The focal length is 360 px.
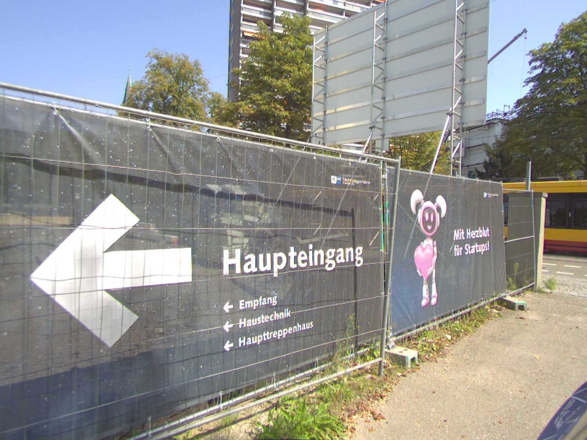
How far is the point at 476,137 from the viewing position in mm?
41283

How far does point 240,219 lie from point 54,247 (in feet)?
3.73

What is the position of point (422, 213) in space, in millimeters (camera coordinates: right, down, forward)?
(1545, -77, 4380)

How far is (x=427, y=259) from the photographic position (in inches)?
173

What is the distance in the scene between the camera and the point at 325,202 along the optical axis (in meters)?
3.19

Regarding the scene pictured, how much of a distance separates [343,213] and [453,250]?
2.34 metres

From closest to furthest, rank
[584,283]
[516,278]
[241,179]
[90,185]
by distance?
[90,185] < [241,179] < [516,278] < [584,283]

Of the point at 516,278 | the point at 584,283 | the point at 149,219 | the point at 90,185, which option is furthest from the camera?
the point at 584,283

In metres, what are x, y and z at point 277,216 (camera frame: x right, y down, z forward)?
(-0.12, -0.03, 2.84)

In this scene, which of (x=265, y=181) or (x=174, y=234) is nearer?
(x=174, y=234)

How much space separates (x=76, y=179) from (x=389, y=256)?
299 centimetres

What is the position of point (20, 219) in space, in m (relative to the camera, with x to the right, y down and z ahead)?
(-1.30, 0.00, 1.72)

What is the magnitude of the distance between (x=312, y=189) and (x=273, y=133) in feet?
2.51

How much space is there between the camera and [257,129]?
2.37 m

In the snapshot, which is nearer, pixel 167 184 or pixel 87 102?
pixel 87 102

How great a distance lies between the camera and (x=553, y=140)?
72.2ft

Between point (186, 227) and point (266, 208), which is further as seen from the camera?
point (266, 208)

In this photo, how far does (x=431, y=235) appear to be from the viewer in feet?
14.7

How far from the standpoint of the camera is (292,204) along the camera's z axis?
293cm

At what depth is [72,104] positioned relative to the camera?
1.86 metres

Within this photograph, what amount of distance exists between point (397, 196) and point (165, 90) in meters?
2.66

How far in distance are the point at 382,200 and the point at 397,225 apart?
12.6 inches

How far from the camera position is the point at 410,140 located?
33.0m
